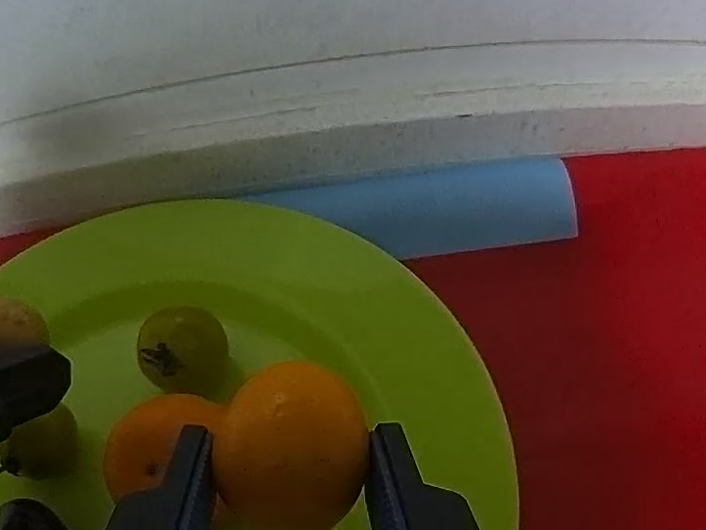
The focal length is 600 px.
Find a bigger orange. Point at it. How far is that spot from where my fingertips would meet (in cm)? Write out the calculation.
Where the fingertips would meet: pixel (295, 446), depth: about 12.9 cm
Bigger orange: pixel (289, 461), depth: about 10.6 cm
Ahead = object depth - fingertip depth = 10.6 - 12.9 = -2.3 cm
Right of the fingertips: about -0.1 cm
Down from the fingertips: about -0.4 cm
Total distance = sqrt(ahead^2 + right^2 + down^2) = sqrt((-2.3)^2 + (-0.1)^2 + (-0.4)^2) = 2.3 cm
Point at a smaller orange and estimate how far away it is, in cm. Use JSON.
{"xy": [137, 452], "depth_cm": 15.0}
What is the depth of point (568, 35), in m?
0.193
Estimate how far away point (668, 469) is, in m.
0.155
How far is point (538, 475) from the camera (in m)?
0.164
